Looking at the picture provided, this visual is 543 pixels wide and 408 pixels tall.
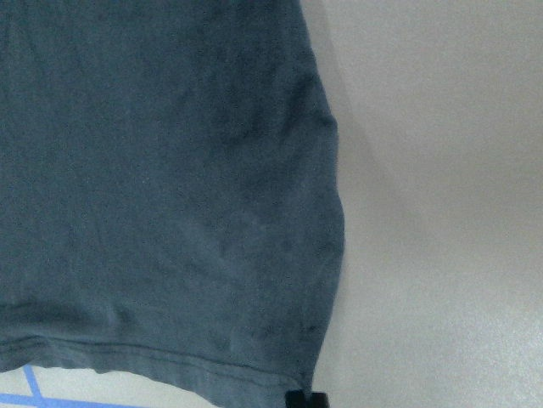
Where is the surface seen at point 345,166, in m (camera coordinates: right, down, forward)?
(0.036, -0.018, 0.195)

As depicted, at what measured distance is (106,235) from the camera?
0.823ft

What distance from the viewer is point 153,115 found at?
218 mm

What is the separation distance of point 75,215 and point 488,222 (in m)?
0.239

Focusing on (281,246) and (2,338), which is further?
(2,338)

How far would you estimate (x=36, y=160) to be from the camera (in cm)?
25.3

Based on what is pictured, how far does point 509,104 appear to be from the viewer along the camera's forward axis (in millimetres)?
167

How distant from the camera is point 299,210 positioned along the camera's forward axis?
0.205 m

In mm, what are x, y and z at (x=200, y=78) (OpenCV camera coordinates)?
(-37, -64, 203)

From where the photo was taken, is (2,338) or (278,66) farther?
(2,338)

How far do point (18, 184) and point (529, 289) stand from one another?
0.307m

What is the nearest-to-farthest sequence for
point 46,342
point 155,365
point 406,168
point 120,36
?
point 406,168 < point 120,36 < point 155,365 < point 46,342

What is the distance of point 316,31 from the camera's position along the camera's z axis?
0.182 m

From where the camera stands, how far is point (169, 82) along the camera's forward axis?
8.25 inches

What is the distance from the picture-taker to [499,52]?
0.163 metres

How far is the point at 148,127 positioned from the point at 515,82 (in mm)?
181

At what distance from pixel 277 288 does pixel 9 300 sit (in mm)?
214

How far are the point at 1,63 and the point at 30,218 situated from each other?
3.94 inches

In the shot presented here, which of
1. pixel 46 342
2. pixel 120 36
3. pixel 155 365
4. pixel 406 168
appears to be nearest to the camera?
pixel 406 168

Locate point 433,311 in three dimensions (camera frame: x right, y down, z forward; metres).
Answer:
(0.082, 0.056, 0.201)

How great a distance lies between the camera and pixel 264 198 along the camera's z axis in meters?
0.209

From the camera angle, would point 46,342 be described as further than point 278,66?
Yes

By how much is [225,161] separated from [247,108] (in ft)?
0.102
